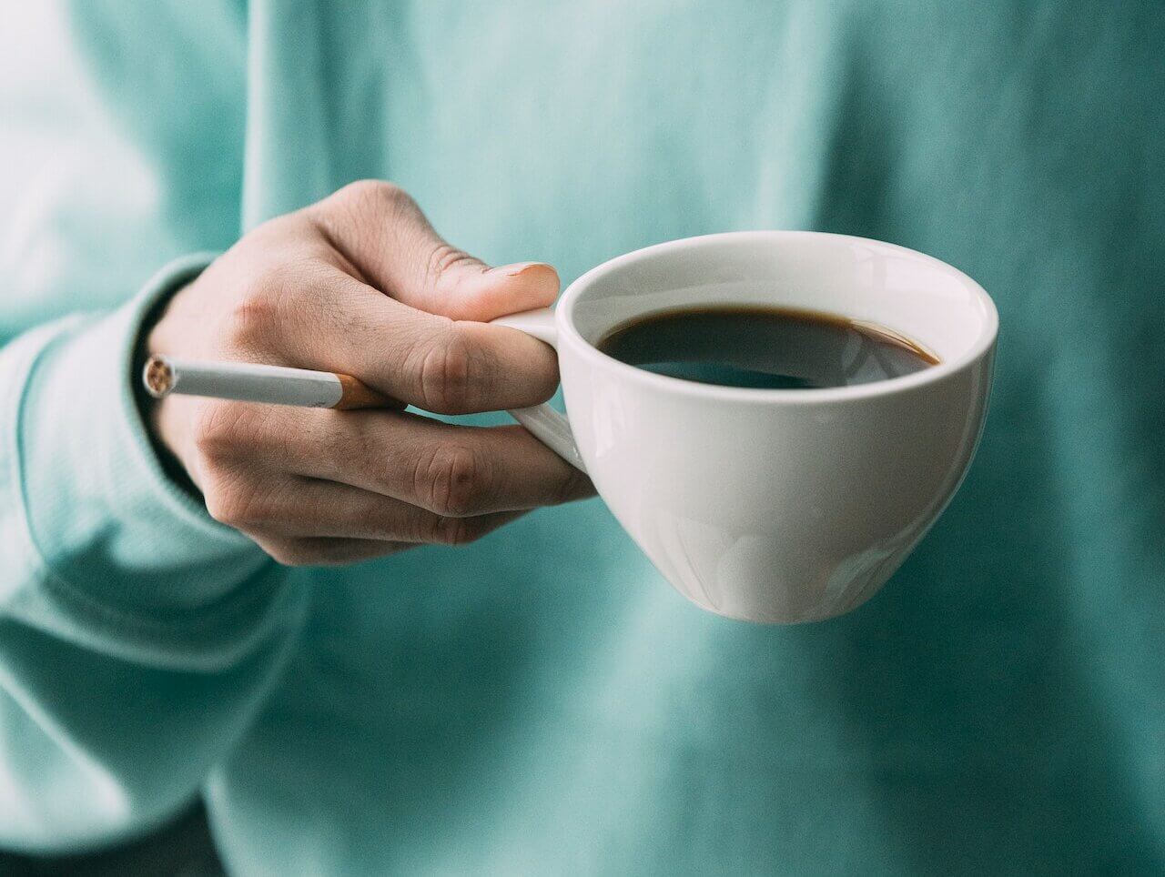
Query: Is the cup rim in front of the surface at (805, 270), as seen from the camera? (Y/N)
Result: Y
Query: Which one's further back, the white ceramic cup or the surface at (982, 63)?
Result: the surface at (982, 63)
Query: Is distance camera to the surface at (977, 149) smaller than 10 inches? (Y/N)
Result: N
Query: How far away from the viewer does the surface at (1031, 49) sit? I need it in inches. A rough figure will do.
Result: 17 inches
